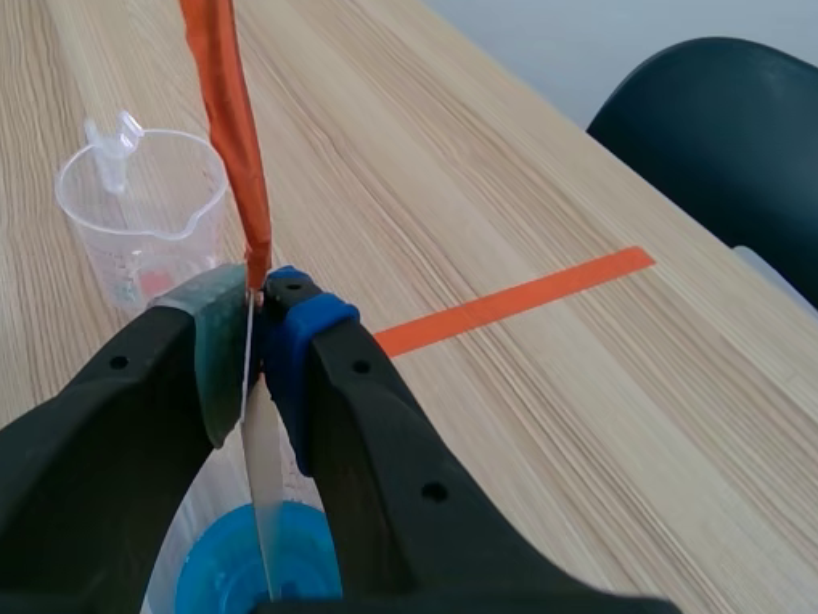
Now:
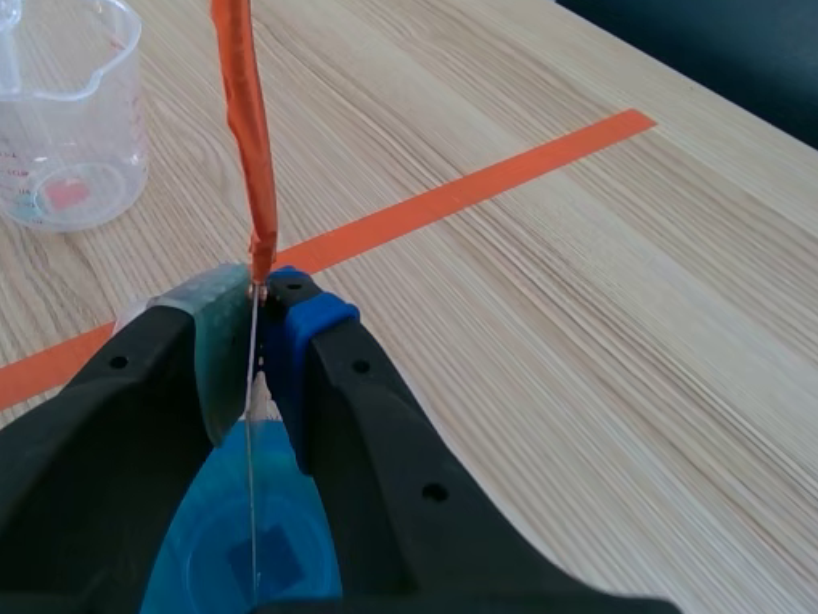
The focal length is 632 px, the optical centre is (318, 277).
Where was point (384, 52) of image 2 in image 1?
[428, 172]
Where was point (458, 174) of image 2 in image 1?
[474, 295]
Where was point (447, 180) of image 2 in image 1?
[464, 300]
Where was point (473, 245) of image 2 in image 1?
[477, 362]
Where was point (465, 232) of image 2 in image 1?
[472, 350]
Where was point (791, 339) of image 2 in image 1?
[733, 476]
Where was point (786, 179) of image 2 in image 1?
[762, 326]
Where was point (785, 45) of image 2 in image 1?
[785, 197]
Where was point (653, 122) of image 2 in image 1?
[652, 261]
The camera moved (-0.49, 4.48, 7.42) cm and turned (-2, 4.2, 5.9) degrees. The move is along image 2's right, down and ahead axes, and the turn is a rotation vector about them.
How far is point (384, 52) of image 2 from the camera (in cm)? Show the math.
In image 1: (428, 172)
Lens distortion: small
Corrected for the turn = (428, 172) rotated by (2, -4.2, -5.9) degrees = (369, 142)
Disparity in y = 142 - 52 = 90 px
Pixels from centre = 142 - 277 = -135 px
Depth = (focal length * move down - pixels from centre * move ahead) / disparity = (632 * 4.48 - (-135) * 7.42) / 90 = (2831.36 - (-1001.7)) / 90 = 3833.06 / 90 = 42.6 cm
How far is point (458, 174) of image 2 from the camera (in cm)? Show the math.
In image 1: (474, 295)
Lens distortion: small
Corrected for the turn = (474, 295) rotated by (2, -4.2, -5.9) degrees = (426, 259)
Disparity in y = 259 - 174 = 85 px
Pixels from centre = 259 - 277 = -18 px
Depth = (focal length * move down - pixels from centre * move ahead) / disparity = (632 * 4.48 - (-18) * 7.42) / 85 = (2831.36 - (-133.56)) / 85 = 2964.92 / 85 = 34.9 cm
